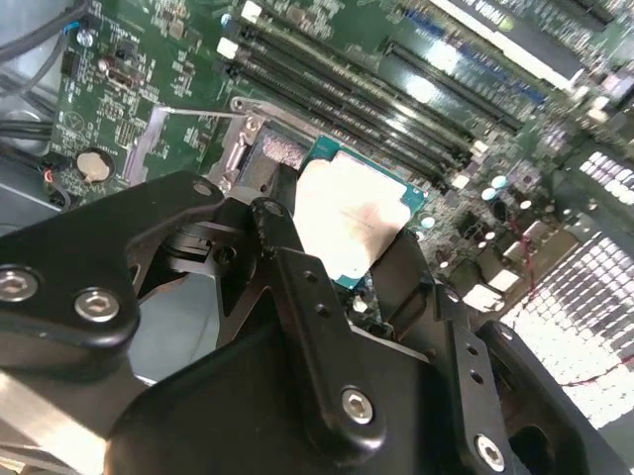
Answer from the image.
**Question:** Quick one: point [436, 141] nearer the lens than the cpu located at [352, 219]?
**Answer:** no

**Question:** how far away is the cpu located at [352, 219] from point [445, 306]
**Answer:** 1.8 in

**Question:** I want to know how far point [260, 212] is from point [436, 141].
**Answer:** 6.3 in

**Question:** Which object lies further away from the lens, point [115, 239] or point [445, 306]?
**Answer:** point [445, 306]

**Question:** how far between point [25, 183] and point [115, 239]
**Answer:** 9.9 in

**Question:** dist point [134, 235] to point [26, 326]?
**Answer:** 1.1 in

